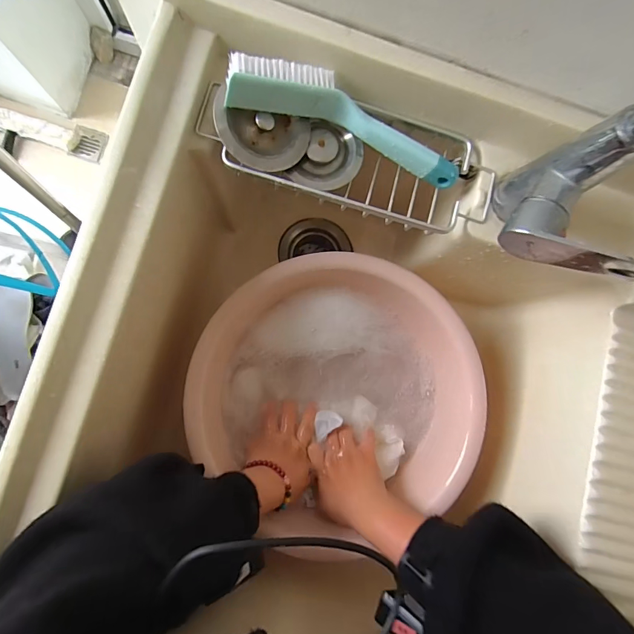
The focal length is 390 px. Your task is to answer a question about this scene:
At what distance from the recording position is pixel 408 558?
36.3cm

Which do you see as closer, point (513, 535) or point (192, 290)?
point (513, 535)

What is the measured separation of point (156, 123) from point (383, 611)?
49.8 centimetres

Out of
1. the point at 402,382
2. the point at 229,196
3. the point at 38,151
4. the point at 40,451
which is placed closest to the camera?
the point at 40,451

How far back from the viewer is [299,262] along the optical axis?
45.2cm

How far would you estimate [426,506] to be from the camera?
459mm

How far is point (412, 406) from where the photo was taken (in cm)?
54.3

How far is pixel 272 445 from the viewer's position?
0.49 m

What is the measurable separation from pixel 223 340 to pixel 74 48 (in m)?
1.21

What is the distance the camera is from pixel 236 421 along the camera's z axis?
1.700 feet

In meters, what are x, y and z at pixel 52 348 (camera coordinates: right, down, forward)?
(-0.205, 0.025, 0.306)

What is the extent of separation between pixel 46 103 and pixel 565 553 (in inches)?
64.10

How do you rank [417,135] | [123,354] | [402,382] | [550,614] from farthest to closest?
[402,382] > [417,135] > [123,354] > [550,614]

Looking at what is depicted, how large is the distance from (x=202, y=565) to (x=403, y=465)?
0.28 m

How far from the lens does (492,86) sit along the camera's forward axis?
1.111 ft

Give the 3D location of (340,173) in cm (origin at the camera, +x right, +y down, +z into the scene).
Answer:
(2.3, -14.0, 38.6)

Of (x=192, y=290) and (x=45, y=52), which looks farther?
(x=45, y=52)

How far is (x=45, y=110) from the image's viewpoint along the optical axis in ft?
4.05

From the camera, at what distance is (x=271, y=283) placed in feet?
1.47

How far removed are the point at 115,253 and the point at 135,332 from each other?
3.08 inches

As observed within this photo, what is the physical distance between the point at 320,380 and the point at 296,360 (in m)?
0.04

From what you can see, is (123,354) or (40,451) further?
(123,354)

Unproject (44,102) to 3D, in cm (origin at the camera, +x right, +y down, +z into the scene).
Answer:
(-84.3, -66.3, 121.9)
